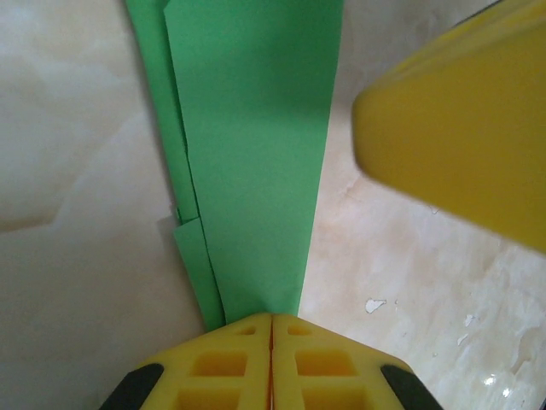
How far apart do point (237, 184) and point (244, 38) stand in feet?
0.11

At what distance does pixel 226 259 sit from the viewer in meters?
0.08

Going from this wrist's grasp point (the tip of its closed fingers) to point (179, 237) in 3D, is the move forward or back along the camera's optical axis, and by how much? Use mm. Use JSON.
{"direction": "back", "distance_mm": 18}

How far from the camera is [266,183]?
86 mm

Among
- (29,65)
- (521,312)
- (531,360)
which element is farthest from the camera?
(531,360)

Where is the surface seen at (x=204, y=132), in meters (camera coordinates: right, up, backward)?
(-0.014, 0.017, -0.076)

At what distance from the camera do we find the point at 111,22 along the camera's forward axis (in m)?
0.07

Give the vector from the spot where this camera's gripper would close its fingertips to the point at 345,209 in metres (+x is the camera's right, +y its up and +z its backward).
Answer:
(0.024, 0.034, -0.015)

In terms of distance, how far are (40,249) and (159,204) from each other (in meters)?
0.02

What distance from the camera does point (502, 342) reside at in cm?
19.8

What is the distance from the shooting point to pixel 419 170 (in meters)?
0.05

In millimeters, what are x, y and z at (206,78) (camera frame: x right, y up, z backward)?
(-14, 29, -74)

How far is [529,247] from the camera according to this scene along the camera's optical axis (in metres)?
0.05

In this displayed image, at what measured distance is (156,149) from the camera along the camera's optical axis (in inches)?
2.85

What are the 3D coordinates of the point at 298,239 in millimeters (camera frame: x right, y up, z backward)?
(8, -9, -93)

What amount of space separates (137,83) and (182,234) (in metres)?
0.03

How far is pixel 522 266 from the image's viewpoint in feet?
0.67

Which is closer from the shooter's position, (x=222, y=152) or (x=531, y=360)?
(x=222, y=152)

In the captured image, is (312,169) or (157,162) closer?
(157,162)

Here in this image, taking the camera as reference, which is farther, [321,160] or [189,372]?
[321,160]

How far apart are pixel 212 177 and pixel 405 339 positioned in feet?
0.36

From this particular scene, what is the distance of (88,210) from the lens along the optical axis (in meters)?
0.07

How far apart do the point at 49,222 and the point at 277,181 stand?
0.168ft

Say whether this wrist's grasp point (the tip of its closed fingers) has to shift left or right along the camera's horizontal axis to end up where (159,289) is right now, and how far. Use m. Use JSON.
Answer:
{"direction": "left", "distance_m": 0.025}

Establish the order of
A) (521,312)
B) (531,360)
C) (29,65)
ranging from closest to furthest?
(29,65)
(521,312)
(531,360)

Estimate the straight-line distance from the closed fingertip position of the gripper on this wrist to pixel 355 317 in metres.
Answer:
0.04

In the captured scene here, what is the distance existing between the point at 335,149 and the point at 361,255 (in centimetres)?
3.8
